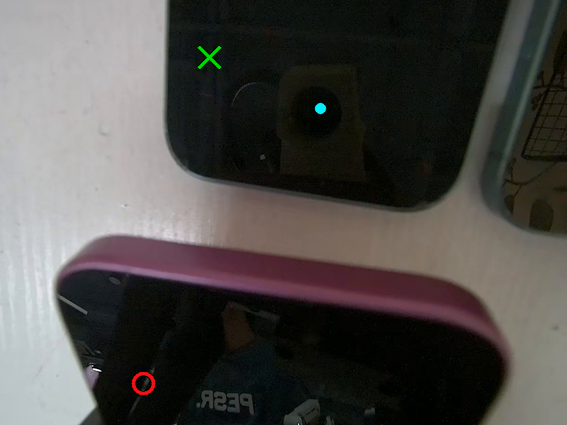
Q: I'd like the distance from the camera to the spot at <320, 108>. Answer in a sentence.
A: From the viewpoint of this photo, the spot at <320, 108> is 7.4 cm away.
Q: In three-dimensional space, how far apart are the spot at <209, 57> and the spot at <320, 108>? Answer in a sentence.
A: The spot at <209, 57> and the spot at <320, 108> sit about 2.8 cm from each other.
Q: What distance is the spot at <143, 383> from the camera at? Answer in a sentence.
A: The spot at <143, 383> has a depth from the camera of 5.9 cm.
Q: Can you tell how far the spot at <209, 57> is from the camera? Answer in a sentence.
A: The z-distance from the camera to the spot at <209, 57> is 7.3 cm.
